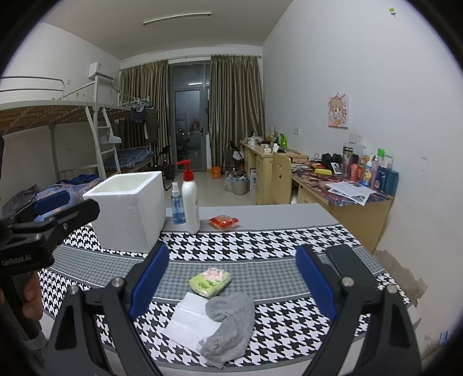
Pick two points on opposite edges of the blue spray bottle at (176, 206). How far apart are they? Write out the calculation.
True span ≈ 13.3 cm
Edges: (174, 181), (179, 224)
Span in the image = √((179 − 174)² + (224 − 181)²) = 43 px
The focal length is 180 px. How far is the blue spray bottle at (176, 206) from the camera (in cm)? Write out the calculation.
Distance from the camera = focal length × true span / span in the image = 180 × 13.3 / 43 = 55.7 cm
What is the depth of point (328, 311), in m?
0.06
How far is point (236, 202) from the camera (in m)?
2.54
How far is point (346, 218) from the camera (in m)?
0.74
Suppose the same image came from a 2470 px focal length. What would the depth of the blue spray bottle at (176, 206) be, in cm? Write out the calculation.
Distance from the camera = focal length × true span / span in the image = 2470 × 13.3 / 43 = 764.0 cm
